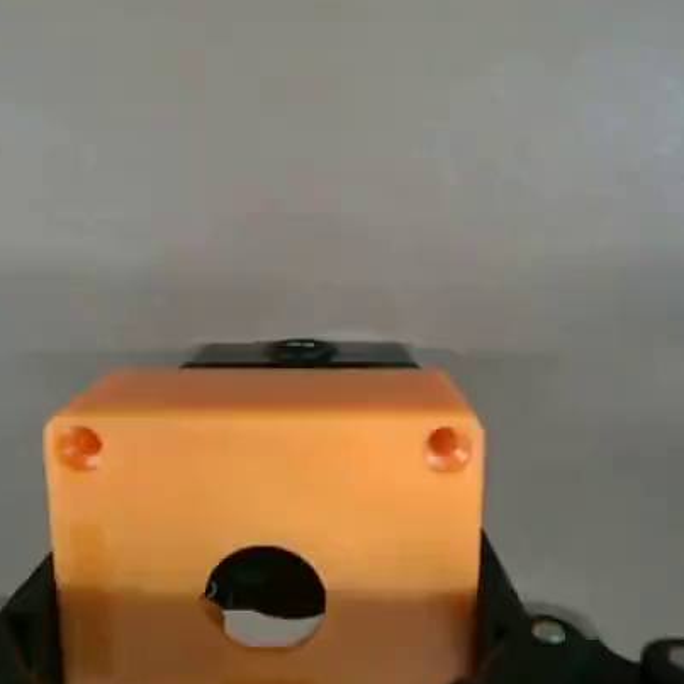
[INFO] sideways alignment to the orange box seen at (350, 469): 1.5 cm right
